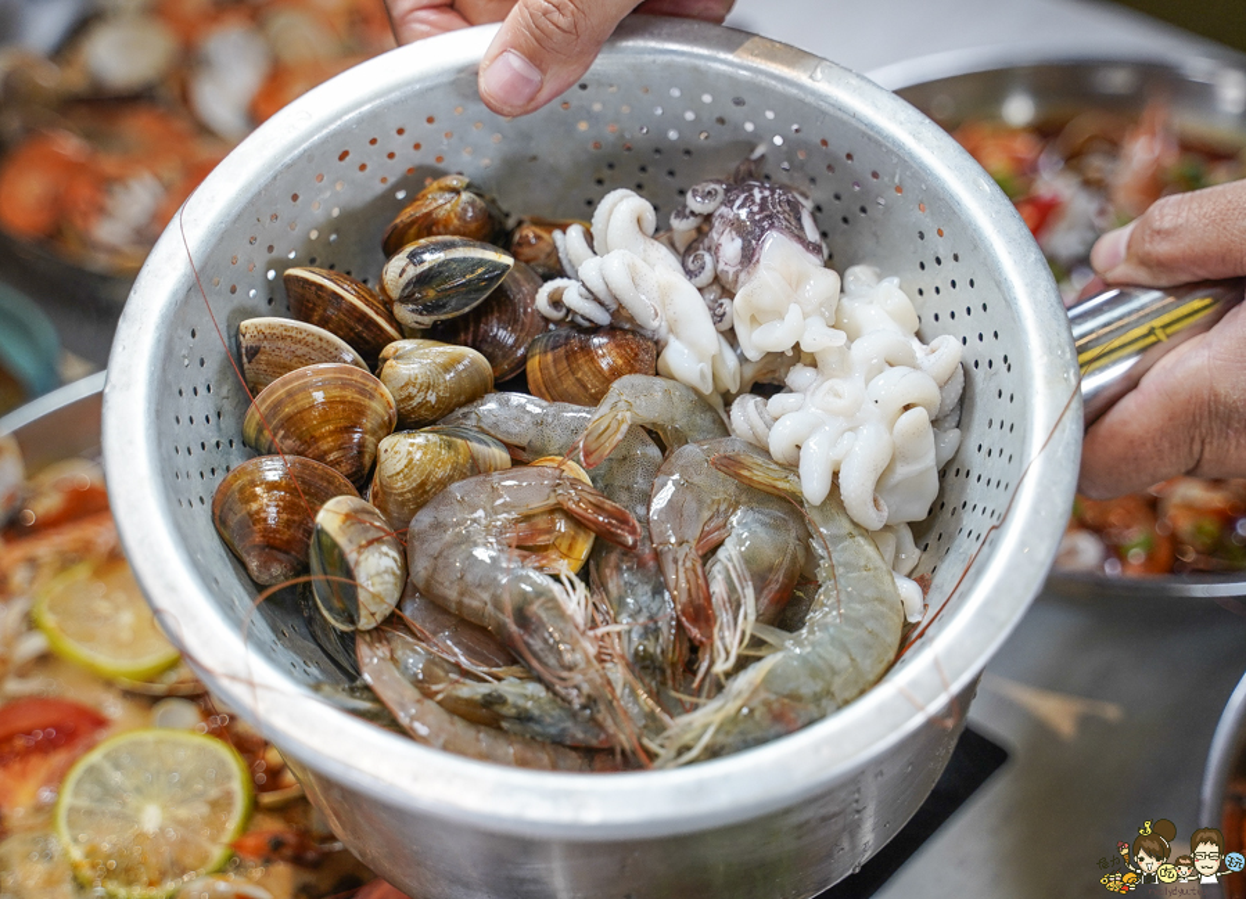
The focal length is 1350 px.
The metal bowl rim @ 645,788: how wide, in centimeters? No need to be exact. 21
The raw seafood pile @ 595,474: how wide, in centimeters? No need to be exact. 20
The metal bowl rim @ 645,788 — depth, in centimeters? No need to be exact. 28
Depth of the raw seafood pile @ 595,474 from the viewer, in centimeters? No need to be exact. 38
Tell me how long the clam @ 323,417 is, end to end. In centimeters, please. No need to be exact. 4
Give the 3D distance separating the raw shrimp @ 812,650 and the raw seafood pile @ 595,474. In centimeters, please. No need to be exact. 8
